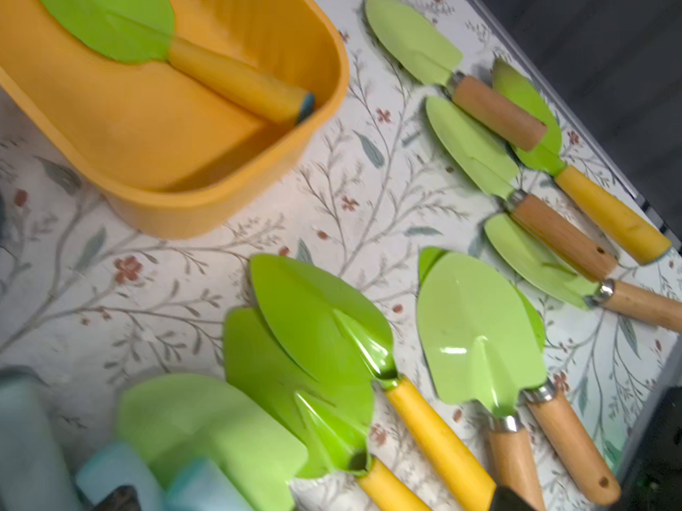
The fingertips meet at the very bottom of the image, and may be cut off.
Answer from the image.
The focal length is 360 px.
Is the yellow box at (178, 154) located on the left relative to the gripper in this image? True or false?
true
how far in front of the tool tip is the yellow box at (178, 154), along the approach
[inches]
7
